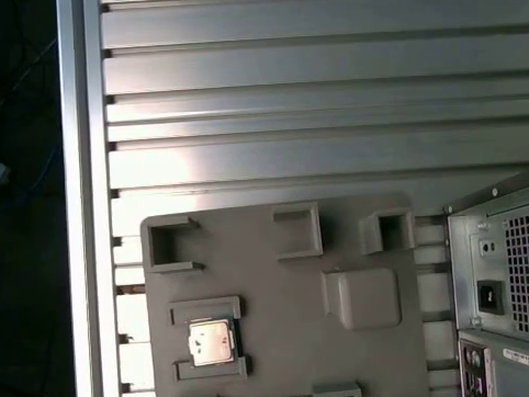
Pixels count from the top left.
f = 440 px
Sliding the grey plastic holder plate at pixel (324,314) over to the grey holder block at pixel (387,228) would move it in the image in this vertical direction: up.
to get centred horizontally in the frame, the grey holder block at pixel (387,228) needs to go left.
